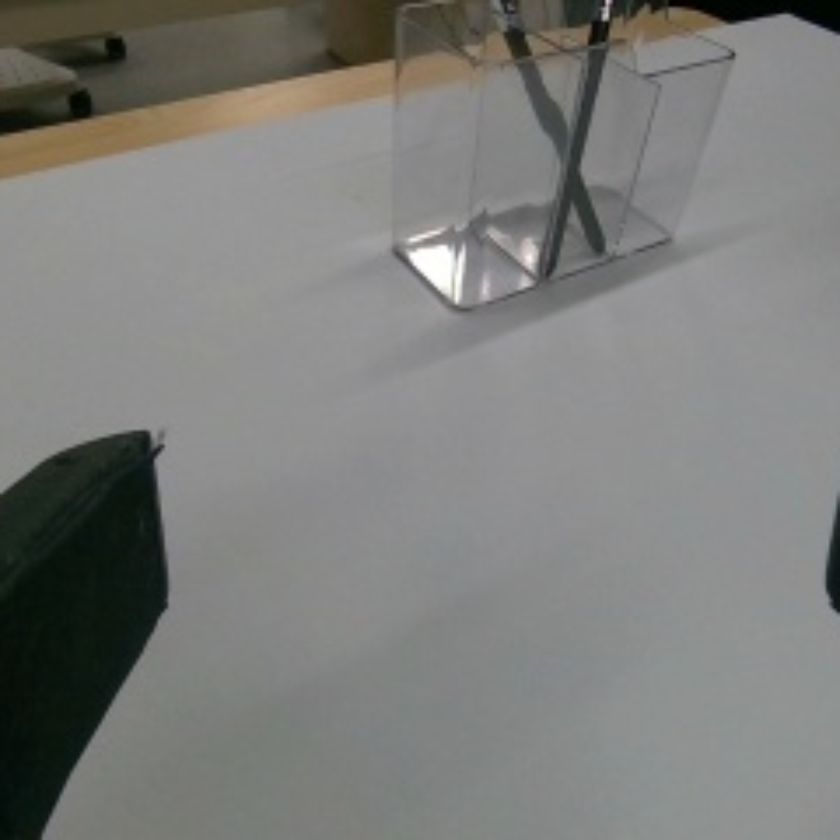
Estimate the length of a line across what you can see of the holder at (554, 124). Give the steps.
Physical size ≈ 13.2 cm
Edge pixels: (397, 151), (698, 158)
Apparent size = √((698 - 397)² + (158 - 151)²) = 301 px
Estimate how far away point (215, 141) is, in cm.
41.2
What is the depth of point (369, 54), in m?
1.939
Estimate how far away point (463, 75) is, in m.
0.250
